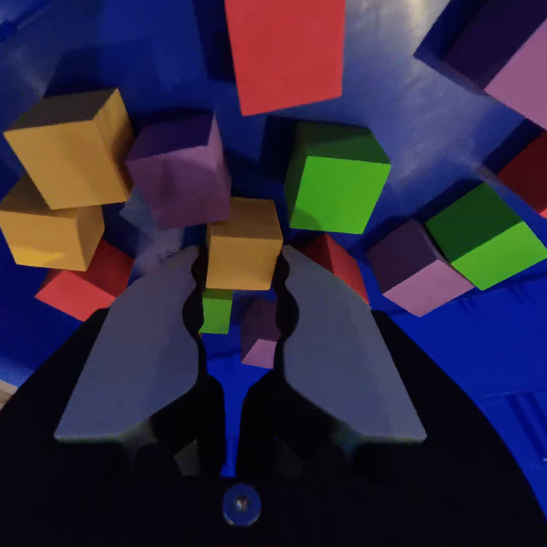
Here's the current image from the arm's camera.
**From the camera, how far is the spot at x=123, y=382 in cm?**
It's about 7.0cm away.

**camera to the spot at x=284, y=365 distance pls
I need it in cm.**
About 7.8cm.

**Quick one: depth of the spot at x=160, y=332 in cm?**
That's 8.3cm.

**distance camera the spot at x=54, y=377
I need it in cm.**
Somewhere near 7.0cm.

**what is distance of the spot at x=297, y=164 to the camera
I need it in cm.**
10.6cm.

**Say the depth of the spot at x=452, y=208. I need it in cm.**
Maybe 14.0cm.

